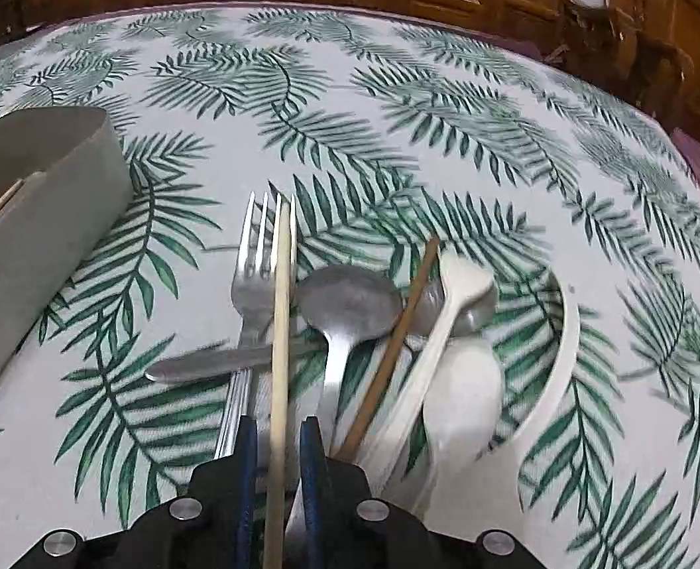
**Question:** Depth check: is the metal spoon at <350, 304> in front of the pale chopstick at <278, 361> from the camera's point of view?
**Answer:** no

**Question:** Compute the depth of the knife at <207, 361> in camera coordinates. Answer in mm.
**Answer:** about 148 mm

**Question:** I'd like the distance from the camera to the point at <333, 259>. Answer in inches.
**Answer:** about 7.5 in

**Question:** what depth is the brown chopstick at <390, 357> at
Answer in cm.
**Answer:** about 15.5 cm

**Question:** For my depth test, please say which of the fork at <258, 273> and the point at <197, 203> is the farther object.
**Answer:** the point at <197, 203>

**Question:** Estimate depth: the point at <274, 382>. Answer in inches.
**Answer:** about 5.5 in

